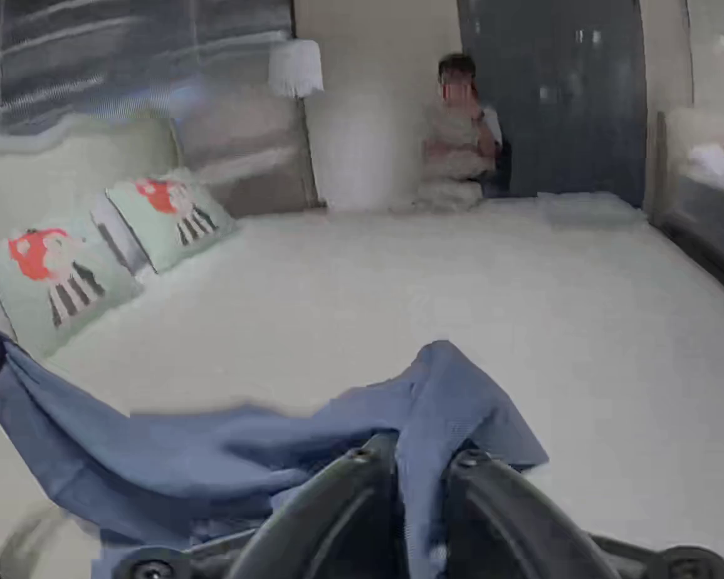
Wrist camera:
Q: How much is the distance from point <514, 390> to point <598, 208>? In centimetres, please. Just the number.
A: 82.9
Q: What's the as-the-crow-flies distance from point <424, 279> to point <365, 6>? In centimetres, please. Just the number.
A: 273.9
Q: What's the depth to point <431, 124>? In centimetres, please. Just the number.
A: 169.5
